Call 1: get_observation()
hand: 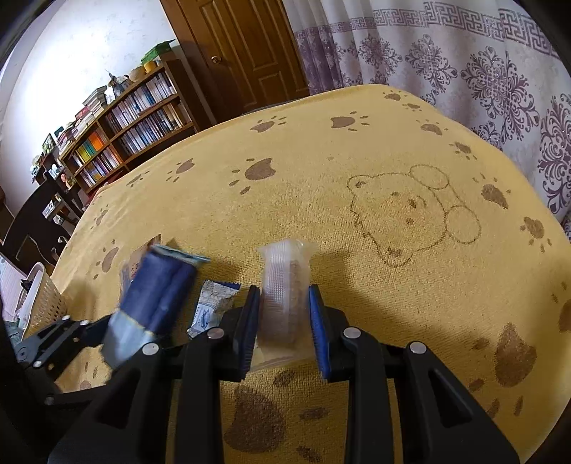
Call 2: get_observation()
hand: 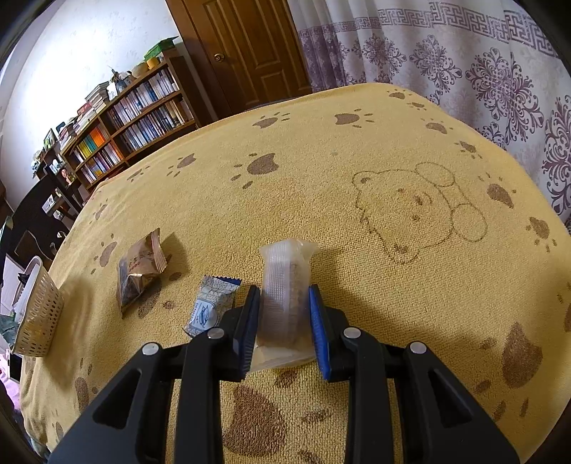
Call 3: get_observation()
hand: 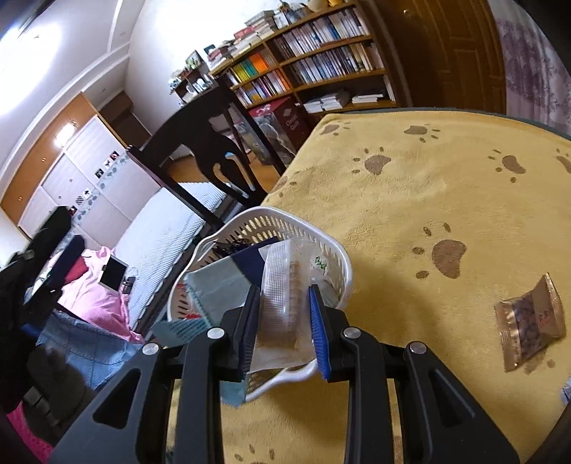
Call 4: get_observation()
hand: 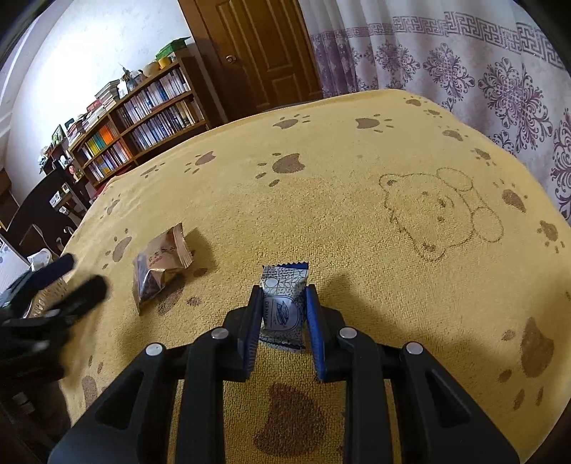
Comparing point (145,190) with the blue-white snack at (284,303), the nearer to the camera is the blue-white snack at (284,303).
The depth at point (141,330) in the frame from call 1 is 4.7 in.
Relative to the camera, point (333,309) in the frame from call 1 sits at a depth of 3.8 in.
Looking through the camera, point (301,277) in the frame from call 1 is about 4.8 in away.
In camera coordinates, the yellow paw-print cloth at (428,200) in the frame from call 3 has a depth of 8.6 in.
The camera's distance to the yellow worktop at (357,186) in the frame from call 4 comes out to 7.4 in.
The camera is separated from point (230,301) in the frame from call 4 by 5.8 in.
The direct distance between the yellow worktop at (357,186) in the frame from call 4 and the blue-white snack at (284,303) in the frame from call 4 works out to 5.1 in.
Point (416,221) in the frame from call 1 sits 5.6 in from the camera.
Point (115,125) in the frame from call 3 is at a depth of 141.5 in.
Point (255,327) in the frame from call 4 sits 3.5 in from the camera.
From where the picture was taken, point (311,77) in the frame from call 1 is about 43.0 in away.
